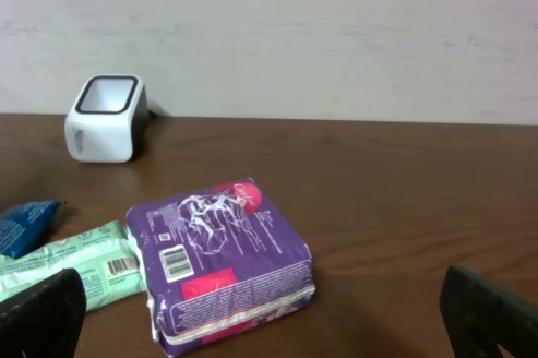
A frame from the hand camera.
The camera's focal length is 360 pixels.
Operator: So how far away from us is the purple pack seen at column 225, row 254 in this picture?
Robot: The purple pack seen at column 225, row 254 sits 257mm from the camera.
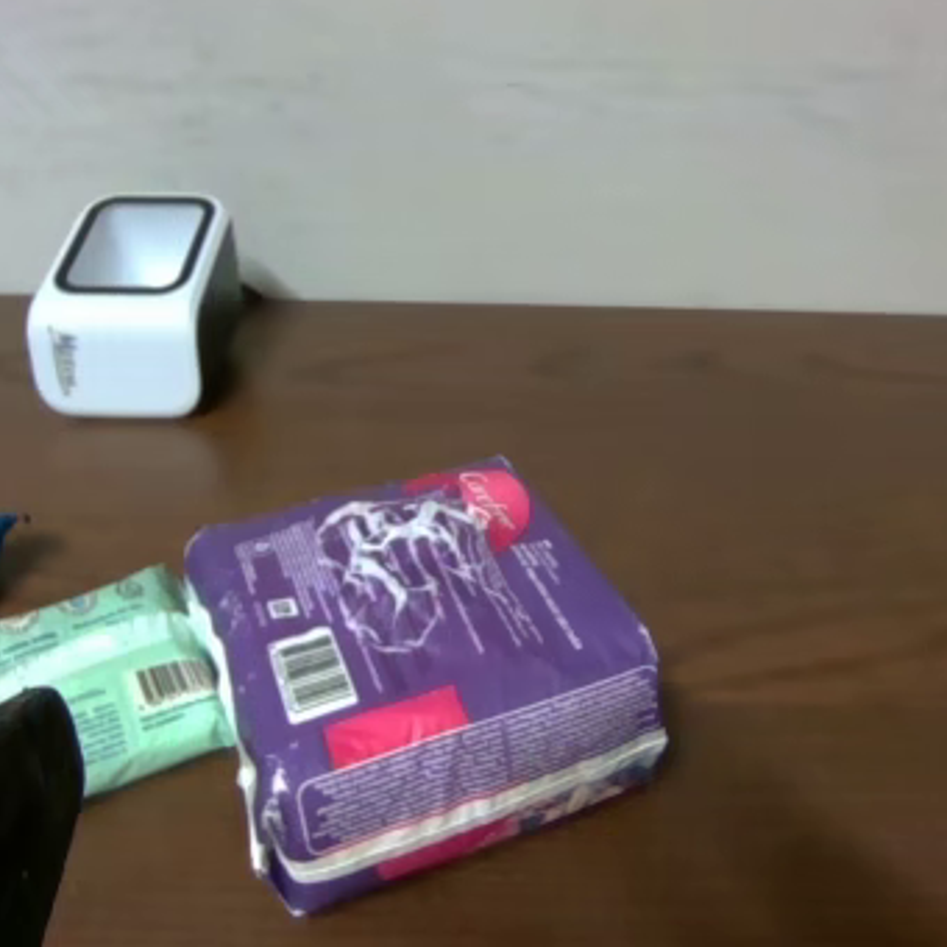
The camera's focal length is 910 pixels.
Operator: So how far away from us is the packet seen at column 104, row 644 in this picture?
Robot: The packet seen at column 104, row 644 sits 290mm from the camera.
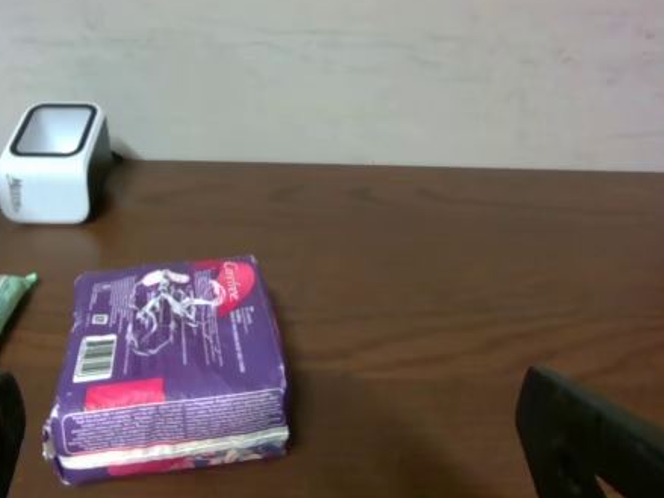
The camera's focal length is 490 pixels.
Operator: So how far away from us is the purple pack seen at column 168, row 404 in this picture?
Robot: The purple pack seen at column 168, row 404 sits 222mm from the camera.
